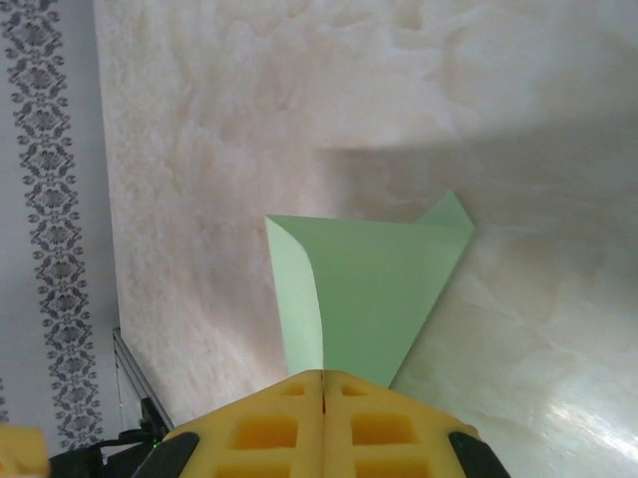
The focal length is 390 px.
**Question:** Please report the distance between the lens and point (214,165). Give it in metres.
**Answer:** 0.284m

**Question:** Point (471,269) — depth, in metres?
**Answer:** 0.133m

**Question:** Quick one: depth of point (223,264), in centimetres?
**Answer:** 29.2cm

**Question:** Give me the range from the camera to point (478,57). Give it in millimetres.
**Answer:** 122mm

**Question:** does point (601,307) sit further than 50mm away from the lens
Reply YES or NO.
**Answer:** YES

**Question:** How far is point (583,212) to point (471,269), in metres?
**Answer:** 0.039m

